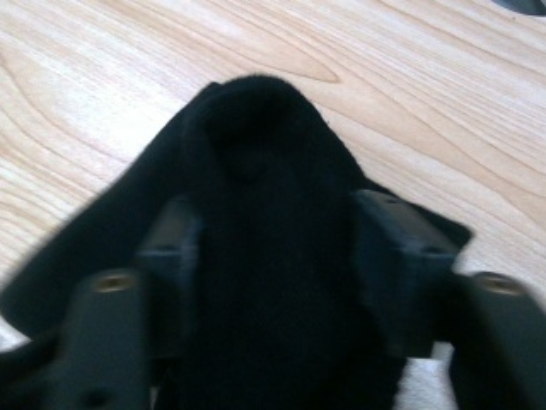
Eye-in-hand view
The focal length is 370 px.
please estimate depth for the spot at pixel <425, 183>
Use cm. 12.9
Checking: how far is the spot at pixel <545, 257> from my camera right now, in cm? 12.3
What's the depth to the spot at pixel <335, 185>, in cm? 10.4
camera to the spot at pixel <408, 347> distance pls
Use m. 0.075
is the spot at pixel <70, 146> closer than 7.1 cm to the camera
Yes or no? no
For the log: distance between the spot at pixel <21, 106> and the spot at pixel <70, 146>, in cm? 2.6
